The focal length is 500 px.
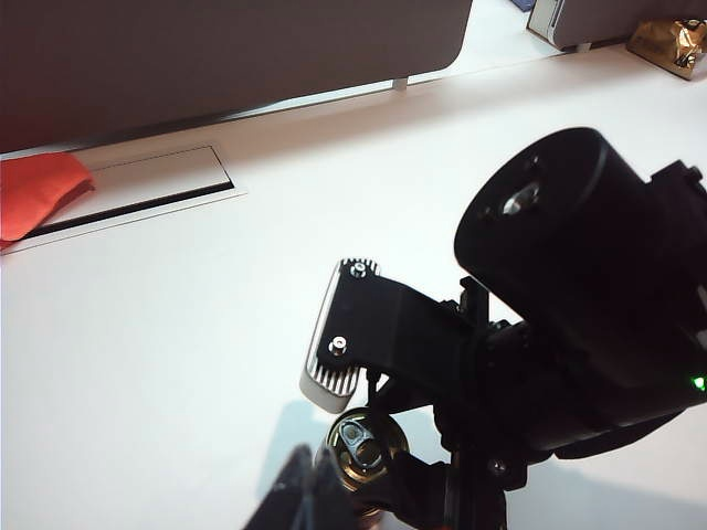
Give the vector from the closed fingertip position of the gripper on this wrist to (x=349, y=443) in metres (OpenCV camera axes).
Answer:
(0.001, 0.073, 0.219)

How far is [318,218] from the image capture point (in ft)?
1.88

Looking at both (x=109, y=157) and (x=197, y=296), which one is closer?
(x=197, y=296)

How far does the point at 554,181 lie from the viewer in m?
0.16

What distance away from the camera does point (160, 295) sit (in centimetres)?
48.1

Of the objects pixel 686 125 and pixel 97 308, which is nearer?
pixel 97 308

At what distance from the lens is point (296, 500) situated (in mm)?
84

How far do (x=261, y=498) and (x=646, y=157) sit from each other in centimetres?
67.5

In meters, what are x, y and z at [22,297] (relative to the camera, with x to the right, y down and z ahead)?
(-0.315, 0.029, 0.466)

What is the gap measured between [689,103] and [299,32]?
2.170 ft

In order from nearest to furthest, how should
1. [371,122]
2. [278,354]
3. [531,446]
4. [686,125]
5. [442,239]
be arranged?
[531,446], [278,354], [442,239], [371,122], [686,125]

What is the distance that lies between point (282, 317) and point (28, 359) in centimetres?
21.4

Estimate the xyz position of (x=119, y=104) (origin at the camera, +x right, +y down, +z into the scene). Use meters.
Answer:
(-0.284, -0.190, 0.590)

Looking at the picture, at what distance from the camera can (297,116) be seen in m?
0.72

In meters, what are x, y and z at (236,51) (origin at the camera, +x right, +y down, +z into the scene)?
(-0.152, -0.260, 0.608)

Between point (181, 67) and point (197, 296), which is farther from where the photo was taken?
point (181, 67)

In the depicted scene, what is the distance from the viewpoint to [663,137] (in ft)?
2.48

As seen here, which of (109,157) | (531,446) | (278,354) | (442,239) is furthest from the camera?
(109,157)

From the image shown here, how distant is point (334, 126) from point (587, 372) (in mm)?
581

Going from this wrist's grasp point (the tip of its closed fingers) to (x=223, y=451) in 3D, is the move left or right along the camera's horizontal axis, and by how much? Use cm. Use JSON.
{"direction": "left", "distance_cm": 9.7}

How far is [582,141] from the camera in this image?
15.6 centimetres

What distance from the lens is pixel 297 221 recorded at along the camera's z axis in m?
0.57

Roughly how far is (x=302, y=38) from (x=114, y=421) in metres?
0.49

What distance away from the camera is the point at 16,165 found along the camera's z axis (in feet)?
1.84

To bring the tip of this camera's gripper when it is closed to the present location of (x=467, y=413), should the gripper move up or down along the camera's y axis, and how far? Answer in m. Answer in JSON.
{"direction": "down", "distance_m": 0.027}

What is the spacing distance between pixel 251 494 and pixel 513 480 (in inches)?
8.52

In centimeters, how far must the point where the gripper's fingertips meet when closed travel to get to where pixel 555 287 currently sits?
10.3
